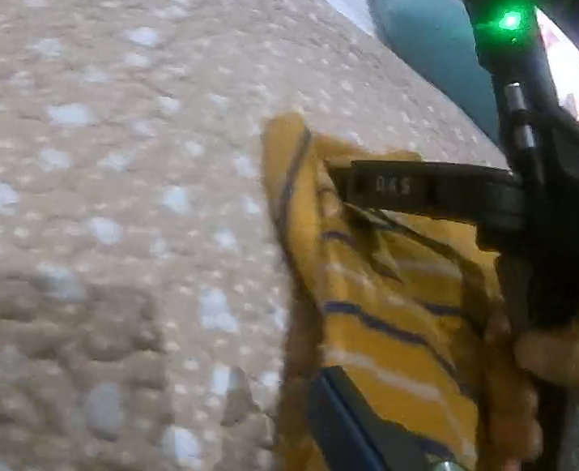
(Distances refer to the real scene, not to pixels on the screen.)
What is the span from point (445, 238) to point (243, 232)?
0.138m

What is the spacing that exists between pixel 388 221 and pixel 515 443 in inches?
5.10

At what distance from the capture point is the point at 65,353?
130 millimetres

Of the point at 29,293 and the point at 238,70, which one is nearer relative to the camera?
the point at 29,293

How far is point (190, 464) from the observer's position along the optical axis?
0.135 m

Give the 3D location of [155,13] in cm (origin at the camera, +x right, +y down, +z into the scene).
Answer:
(-7.6, -13.8, 28.0)

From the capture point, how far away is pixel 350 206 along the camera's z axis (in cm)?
24.6

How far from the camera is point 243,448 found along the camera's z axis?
0.151m

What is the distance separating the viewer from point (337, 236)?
0.228 meters

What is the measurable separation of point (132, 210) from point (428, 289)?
0.513 feet

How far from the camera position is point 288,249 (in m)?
0.221

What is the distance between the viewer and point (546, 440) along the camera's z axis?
0.663 feet

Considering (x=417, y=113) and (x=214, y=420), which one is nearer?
(x=214, y=420)

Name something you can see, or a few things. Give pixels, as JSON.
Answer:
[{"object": "sweater", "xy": [393, 326]}]

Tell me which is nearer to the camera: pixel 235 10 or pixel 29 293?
pixel 29 293

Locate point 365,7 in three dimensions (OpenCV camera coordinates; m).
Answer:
(0.159, -0.400, 0.833)

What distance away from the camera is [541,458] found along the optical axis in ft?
0.656

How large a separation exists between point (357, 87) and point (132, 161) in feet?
0.937
